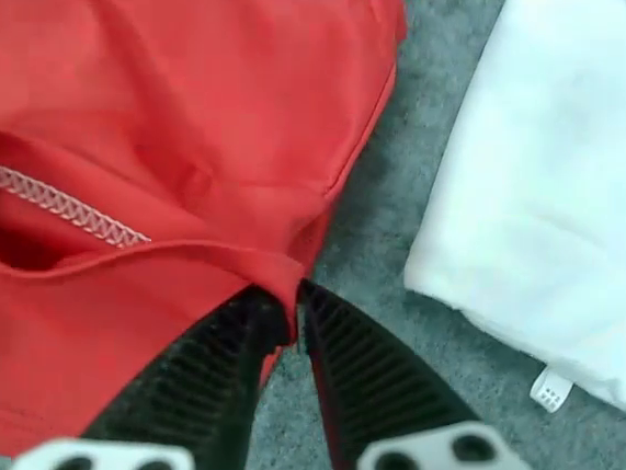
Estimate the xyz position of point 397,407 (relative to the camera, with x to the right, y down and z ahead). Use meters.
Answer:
(0.015, 0.031, 0.089)

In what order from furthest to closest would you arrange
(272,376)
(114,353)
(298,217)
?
1. (272,376)
2. (114,353)
3. (298,217)

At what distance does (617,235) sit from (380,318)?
95mm

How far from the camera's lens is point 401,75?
0.19 meters

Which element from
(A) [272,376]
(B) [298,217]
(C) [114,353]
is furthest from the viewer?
(A) [272,376]

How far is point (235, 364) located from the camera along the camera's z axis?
0.333 feet

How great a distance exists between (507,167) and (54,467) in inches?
6.27

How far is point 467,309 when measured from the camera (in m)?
0.17

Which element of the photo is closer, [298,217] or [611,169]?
[298,217]

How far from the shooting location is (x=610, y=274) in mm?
186

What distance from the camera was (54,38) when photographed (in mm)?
160

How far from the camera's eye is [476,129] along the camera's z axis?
18.0 centimetres

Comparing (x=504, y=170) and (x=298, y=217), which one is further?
(x=504, y=170)

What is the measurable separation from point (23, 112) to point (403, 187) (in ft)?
0.44

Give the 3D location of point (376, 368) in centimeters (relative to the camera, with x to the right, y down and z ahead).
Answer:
(1.3, 2.7, 9.9)

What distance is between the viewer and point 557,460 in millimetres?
219

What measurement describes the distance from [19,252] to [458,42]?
0.18 meters

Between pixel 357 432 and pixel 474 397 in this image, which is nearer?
pixel 357 432

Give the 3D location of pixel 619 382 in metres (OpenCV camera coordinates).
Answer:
(0.121, 0.058, 0.195)

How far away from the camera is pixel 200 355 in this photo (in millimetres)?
102

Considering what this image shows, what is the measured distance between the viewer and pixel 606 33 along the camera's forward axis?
0.18m

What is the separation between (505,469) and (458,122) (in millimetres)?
140
